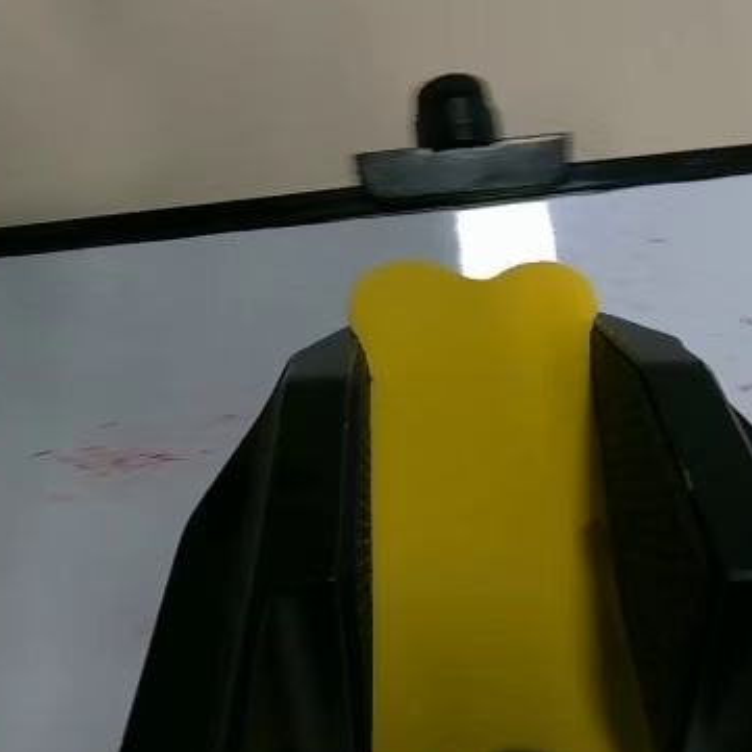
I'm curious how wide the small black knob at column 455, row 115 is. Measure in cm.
1.2cm
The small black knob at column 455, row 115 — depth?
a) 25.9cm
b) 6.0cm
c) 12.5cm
c)
